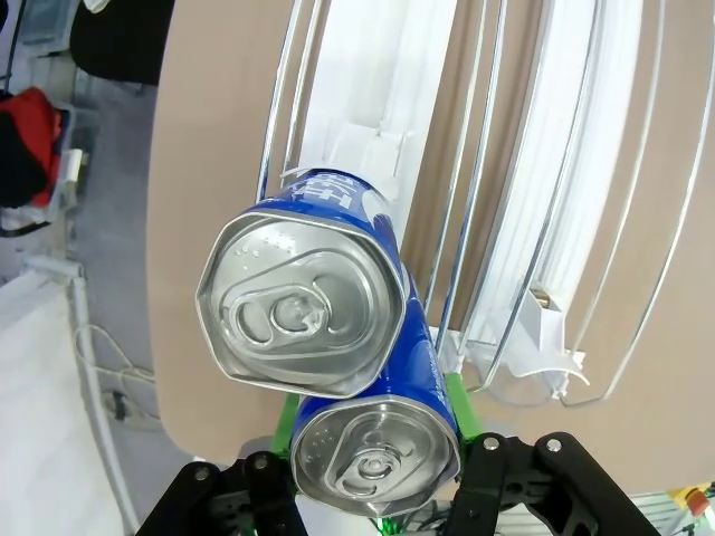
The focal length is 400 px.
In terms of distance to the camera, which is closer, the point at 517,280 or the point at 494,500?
the point at 494,500

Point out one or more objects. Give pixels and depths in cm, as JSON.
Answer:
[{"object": "blue can", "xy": [374, 448], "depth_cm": 10.8}]

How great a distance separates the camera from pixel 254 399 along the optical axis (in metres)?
0.283

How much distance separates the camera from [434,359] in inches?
5.29

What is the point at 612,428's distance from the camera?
29.0cm

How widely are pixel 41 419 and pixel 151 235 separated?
4.854 feet

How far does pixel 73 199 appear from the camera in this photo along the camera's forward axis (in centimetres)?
107.1

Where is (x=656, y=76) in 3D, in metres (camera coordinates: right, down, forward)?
(0.183, -0.134, 0.182)

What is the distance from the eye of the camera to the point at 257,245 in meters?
0.089

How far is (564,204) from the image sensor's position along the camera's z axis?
0.704ft

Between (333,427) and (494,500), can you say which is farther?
(333,427)

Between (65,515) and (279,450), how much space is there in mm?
1920

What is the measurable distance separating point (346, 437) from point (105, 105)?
138.2 centimetres

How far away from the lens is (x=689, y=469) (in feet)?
1.054

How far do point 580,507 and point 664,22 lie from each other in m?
0.283

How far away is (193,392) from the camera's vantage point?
0.283 m

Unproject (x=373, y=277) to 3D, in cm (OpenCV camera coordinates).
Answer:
(0.2, -0.3, 9.1)

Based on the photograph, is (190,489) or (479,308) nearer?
(190,489)
